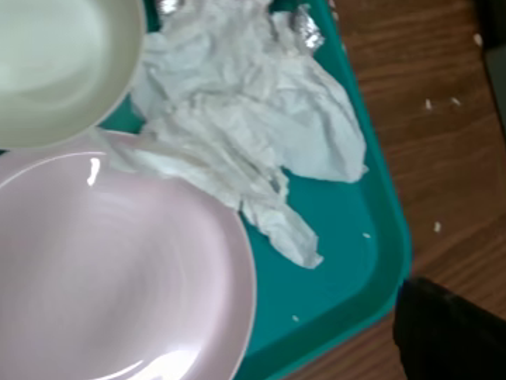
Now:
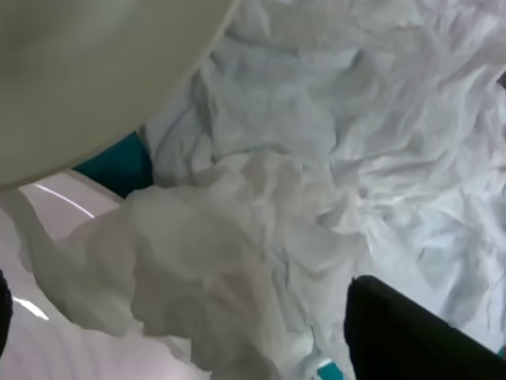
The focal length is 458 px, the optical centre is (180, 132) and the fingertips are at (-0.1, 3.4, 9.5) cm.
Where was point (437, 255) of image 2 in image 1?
[303, 113]
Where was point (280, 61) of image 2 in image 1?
[180, 54]
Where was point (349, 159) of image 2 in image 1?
[233, 83]
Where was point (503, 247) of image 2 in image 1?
[325, 92]
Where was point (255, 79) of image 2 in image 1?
[173, 65]
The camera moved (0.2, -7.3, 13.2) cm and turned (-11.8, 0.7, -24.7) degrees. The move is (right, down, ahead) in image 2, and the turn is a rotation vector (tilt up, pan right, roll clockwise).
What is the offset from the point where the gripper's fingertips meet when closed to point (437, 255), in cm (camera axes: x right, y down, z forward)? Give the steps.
In image 1: (303, 113)
Lens distortion: small
With the camera's turn undone = (303, 113) rotated by (11.8, -0.7, 24.7) degrees = (316, 73)
Disparity in y = 73 - 255 = -182 px
Pixels from centre = 73 - 132 = -59 px
Depth = (focal length · move down - pixels from centre · move ahead) / disparity = (458 · (-7.3) - (-59) · 13.2) / (-182) = (-3343.4 - (-778.8)) / (-182) = -2564.6 / (-182) = 14.1 cm
Right of the camera = (x - centre x) · depth / focal length = (437 - 180) · 14.1 / 458 = 7.9 cm
Down from the camera = (y - centre y) · depth / focal length = (255 - 132) · 14.1 / 458 = 3.8 cm
From the fingertips = (right, down, depth) - fingertips = (7.9, 3.8, 14.1) - (-0.1, 3.4, 9.5) = (8.0, 0.4, 4.6) cm
If I closed now, would that point be between the fingertips? no
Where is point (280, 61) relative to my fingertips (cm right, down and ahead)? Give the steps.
In image 1: (180, 54)
Lens distortion: small
With the camera's turn undone = (180, 54) rotated by (11.8, -0.7, 24.7) degrees = (230, -38)
Disparity in y = -38 - 61 = -99 px
Pixels from centre = -38 - 132 = -170 px
Depth = (focal length · move down - pixels from centre · move ahead) / disparity = (458 · (-7.3) - (-170) · 13.2) / (-99) = (-3343.4 - (-2244)) / (-99) = -1099.4 / (-99) = 11.1 cm
Right of the camera = (x - centre x) · depth / focal length = (280 - 180) · 11.1 / 458 = 2.4 cm
Down from the camera = (y - centre y) · depth / focal length = (61 - 132) · 11.1 / 458 = -1.7 cm
From the fingertips = (right, down, depth) - fingertips = (2.4, -1.7, 11.1) - (-0.1, 3.4, 9.5) = (2.5, -5.1, 1.6) cm
If I closed now, would that point be between the fingertips? no
